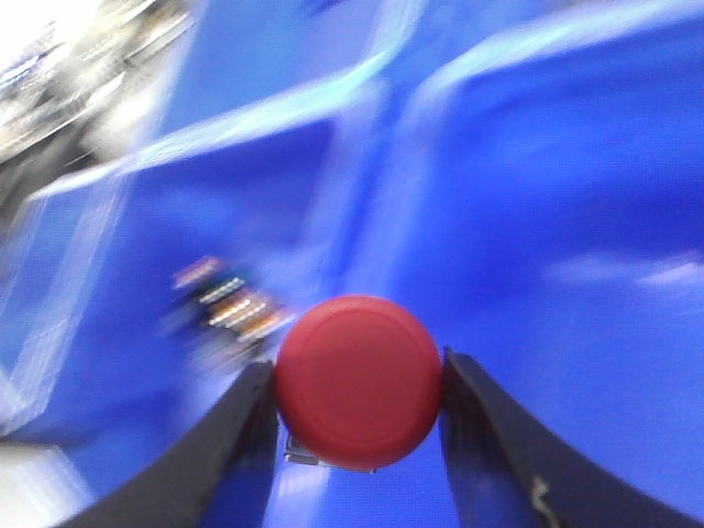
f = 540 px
How far is point (168, 211) from where the picture was taken in cm?
=> 58.1 centimetres from the camera.
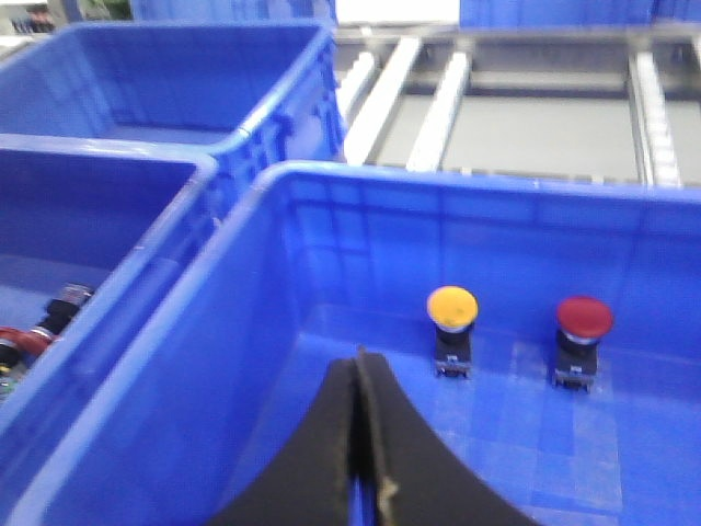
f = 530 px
How far is point (675, 164) from where the picture was taken in cm?
=> 59.2 centimetres from the camera.
